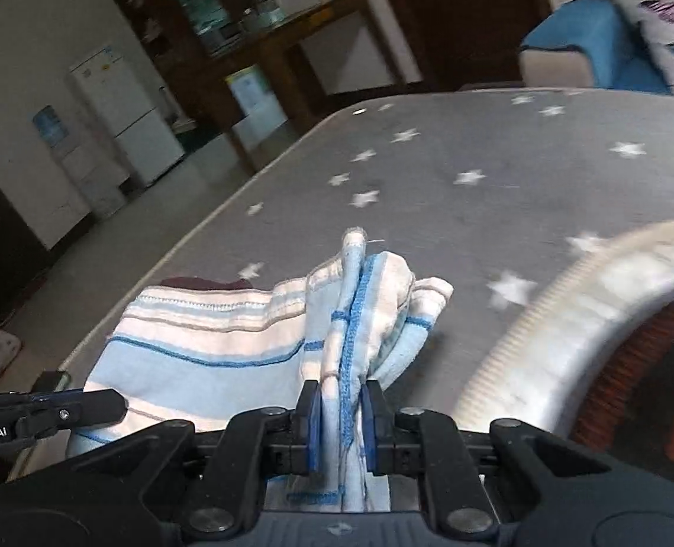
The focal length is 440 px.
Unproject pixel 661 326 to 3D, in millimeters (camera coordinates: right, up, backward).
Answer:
(166, -26, -181)

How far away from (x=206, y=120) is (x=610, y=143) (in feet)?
14.193

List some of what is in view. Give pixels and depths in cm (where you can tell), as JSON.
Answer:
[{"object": "table", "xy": [458, 160], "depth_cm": 38.3}, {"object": "garment", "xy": [222, 343]}]

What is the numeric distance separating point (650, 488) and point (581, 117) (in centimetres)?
39.1

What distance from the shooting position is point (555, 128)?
35.4 centimetres

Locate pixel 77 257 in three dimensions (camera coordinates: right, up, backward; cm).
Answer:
(-233.1, 15.9, -347.5)

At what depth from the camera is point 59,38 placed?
3.297 metres

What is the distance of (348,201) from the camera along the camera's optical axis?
0.413m

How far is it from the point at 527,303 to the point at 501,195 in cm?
11.5

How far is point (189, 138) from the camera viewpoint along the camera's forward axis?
4.228 meters

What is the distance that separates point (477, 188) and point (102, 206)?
4364 millimetres

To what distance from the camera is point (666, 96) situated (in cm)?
31.6

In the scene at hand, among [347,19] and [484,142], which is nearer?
[484,142]

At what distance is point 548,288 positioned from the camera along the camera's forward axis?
0.767ft

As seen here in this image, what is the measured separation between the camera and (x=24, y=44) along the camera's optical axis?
308.8 centimetres

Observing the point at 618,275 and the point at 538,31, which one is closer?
the point at 618,275

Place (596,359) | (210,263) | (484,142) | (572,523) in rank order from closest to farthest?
(572,523)
(596,359)
(484,142)
(210,263)

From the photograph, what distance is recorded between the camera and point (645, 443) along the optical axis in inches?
5.77
